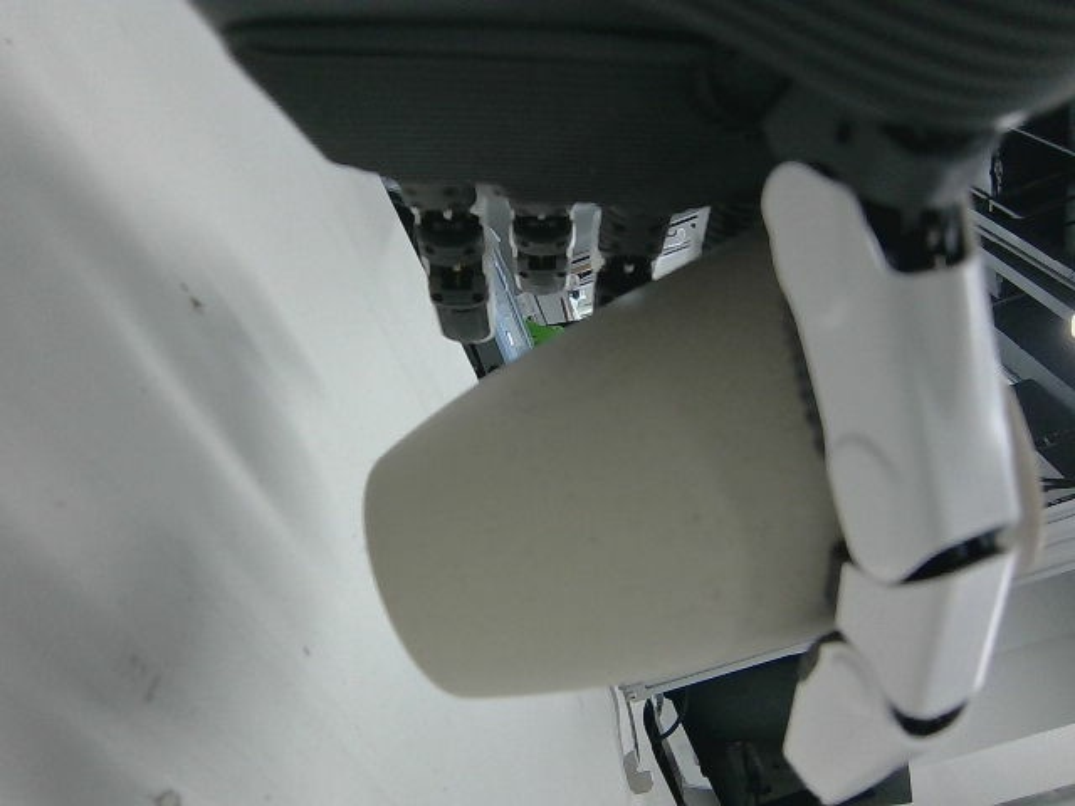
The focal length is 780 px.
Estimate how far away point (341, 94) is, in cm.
8.1
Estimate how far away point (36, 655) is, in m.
0.14
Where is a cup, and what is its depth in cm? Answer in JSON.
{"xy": [620, 539], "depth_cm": 11.0}
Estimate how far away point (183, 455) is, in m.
0.20
